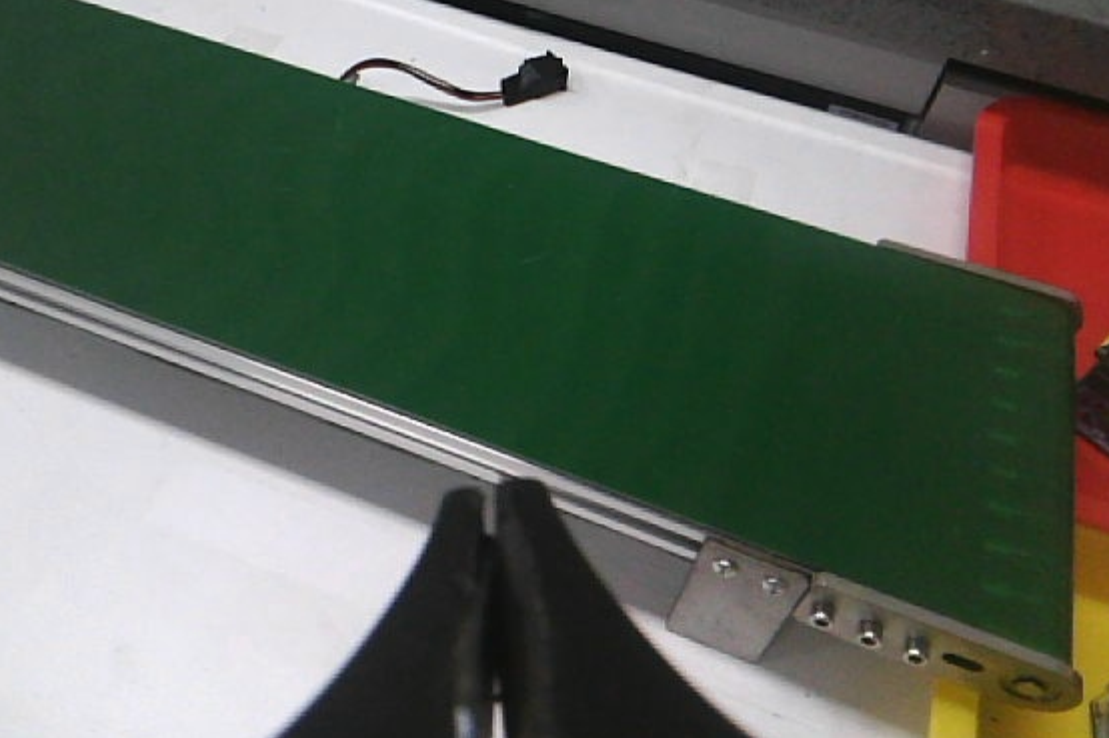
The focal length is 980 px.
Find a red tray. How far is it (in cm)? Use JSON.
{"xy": [1049, 215], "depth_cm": 51.2}
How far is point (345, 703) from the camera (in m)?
0.07
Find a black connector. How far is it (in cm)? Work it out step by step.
Pixel: (543, 75)
Opposite edges: (501, 89), (565, 68)
Size in pixels = √((565 - 501)² + (89 - 68)²) = 67 px
True size ≈ 4.0 cm
Distance = focal length × true size / size in pixels = 980 × 4.0 / 67 = 58.5 cm
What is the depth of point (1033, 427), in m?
0.34
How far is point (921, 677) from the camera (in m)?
0.35
